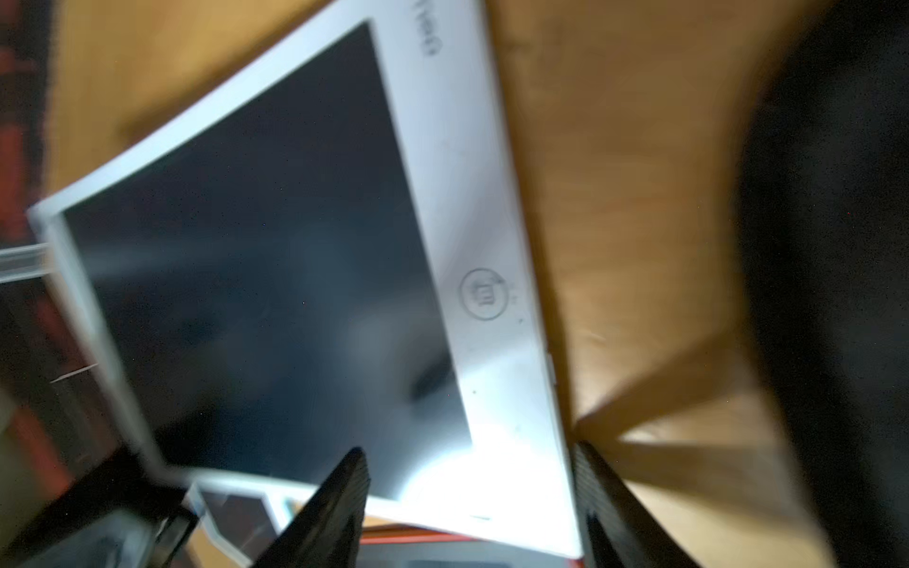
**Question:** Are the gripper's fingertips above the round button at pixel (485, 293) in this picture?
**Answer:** no

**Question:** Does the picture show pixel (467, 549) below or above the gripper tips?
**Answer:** below

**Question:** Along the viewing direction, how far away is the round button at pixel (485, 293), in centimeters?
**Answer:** 8.9

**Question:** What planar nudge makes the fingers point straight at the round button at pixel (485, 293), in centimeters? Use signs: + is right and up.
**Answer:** [+0.8, +4.6]

